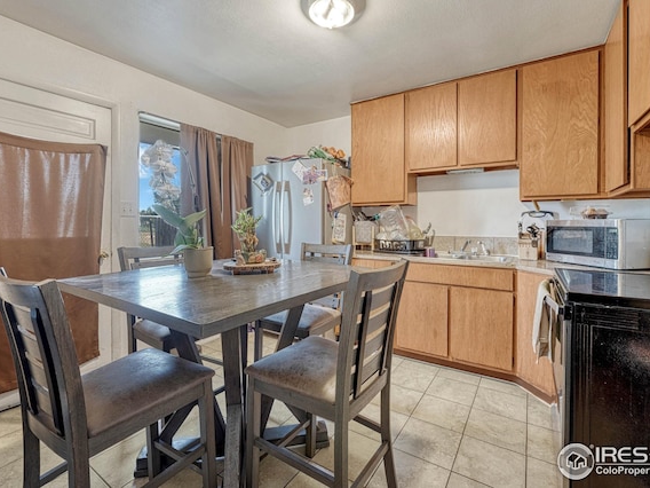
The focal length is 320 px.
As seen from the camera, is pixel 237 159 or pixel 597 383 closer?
pixel 597 383

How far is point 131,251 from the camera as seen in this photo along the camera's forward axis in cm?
197

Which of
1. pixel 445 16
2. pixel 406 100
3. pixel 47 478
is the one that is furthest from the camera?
pixel 406 100

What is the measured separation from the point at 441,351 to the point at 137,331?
6.97 feet

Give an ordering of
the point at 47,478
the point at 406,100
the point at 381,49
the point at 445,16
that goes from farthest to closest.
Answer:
the point at 406,100
the point at 381,49
the point at 445,16
the point at 47,478

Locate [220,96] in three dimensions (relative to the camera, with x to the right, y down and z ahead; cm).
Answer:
(-100, -142, 313)

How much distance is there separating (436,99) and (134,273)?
104 inches

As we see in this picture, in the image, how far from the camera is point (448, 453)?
5.35 ft

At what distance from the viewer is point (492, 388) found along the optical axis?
2.25 m

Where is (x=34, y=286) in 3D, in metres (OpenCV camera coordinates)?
(-0.70, 0.10, 0.79)

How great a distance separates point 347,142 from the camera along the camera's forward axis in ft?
12.0

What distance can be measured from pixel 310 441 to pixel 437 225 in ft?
7.44

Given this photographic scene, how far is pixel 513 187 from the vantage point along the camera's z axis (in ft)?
9.06

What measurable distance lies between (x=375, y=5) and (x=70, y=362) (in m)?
2.12

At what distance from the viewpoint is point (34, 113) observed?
2163 millimetres

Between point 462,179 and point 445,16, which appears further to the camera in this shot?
point 462,179

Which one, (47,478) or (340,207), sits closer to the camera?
(47,478)

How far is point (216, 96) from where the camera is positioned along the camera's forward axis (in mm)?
3132

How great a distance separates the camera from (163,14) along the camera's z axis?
192 centimetres

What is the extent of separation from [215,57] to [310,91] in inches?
34.7

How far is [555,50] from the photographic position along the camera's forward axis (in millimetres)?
2241

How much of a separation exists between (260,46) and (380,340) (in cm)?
210

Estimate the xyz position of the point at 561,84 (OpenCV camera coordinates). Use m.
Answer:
(1.70, -1.15, 2.27)
